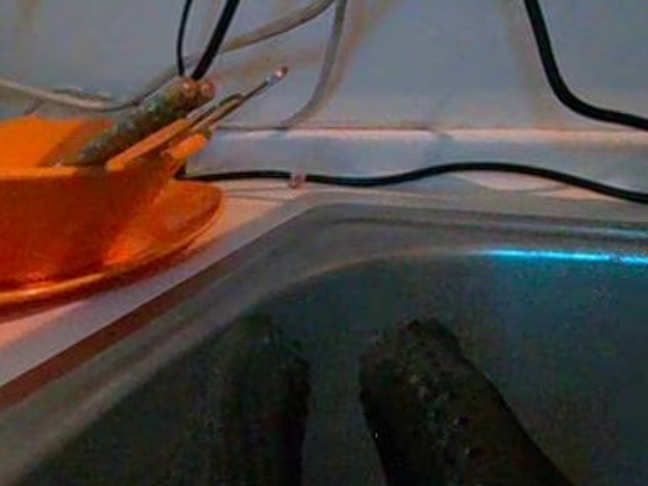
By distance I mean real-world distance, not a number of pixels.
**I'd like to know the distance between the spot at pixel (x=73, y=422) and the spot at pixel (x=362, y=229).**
Roughly 0.206 meters.

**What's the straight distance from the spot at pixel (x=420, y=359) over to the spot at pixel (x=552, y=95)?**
Roughly 0.358 meters.

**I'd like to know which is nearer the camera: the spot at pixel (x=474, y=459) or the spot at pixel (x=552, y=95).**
The spot at pixel (x=474, y=459).

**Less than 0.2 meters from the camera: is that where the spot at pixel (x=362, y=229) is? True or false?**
False.

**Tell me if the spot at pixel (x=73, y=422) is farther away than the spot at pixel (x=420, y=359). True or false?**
True.

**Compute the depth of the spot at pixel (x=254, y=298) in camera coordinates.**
Roughly 0.307 meters.

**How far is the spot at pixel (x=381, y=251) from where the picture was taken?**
Roughly 0.352 meters.

